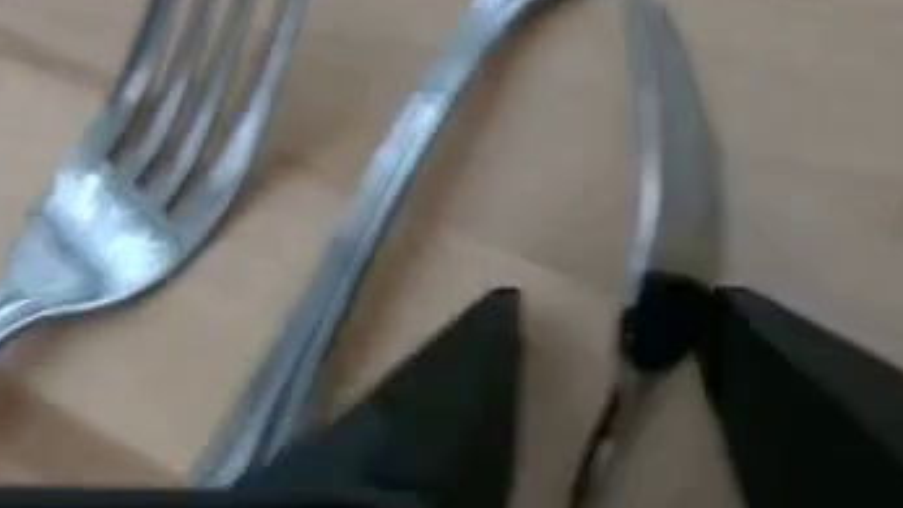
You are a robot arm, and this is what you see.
In pixel coordinates with the origin at the top-left and y increasing downward, which has the smaller y value: the fork near column 487, row 35 or the knife near column 659, row 191? Answer: The fork
In a list sorted by decreasing x-coordinate, would an object exactly at the image centre come after or before the knife near column 659, row 191? Answer: After
In 'from the camera, the fork near column 487, row 35 is on the ___ of the knife near column 659, row 191', which option is incorrect, right or left? Answer: Right
